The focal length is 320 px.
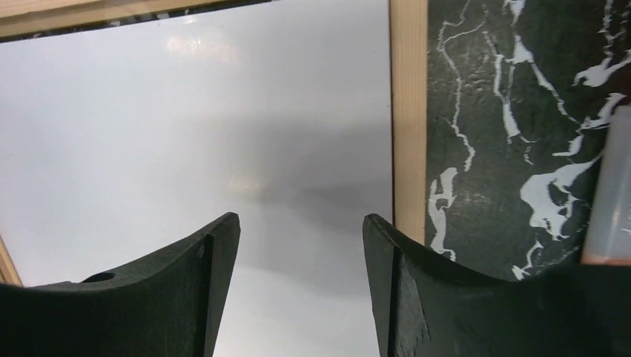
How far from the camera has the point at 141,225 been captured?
8.84 inches

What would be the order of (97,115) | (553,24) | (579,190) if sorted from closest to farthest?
(553,24), (579,190), (97,115)

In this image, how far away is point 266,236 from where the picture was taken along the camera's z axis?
0.679ft

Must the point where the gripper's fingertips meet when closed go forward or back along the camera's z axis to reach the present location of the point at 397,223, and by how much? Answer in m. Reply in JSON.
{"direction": "forward", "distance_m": 0.024}

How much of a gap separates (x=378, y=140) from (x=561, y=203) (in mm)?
100

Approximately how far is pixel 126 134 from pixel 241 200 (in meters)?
0.084

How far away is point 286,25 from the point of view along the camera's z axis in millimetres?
159

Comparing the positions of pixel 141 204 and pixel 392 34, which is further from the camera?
pixel 141 204

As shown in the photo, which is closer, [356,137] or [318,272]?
[356,137]

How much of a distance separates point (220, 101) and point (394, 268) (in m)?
0.137

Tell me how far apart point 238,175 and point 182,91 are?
0.058 meters

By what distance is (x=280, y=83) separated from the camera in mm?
170

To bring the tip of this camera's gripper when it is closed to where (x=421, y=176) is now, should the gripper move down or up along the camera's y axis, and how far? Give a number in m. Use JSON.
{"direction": "up", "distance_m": 0.020}

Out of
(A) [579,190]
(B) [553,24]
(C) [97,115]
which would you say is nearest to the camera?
(B) [553,24]

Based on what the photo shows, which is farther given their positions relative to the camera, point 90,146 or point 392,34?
point 90,146

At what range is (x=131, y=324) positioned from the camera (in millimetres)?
62

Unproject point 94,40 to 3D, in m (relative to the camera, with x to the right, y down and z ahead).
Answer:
(-0.128, -0.082, 0.184)

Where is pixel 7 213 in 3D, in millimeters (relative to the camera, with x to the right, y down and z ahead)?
(-239, 25, 247)

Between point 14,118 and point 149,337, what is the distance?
235 mm

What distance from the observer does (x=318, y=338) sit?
0.228m

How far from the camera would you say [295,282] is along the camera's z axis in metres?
0.215

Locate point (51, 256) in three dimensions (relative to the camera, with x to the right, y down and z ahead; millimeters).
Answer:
(-210, 59, 253)

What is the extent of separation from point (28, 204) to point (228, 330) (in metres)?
0.177

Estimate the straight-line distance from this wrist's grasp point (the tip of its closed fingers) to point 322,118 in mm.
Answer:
57

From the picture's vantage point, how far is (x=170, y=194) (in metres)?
0.211

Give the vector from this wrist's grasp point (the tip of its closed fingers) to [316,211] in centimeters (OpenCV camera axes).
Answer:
(0.8, 0.0, 4.3)

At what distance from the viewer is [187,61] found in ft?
0.584
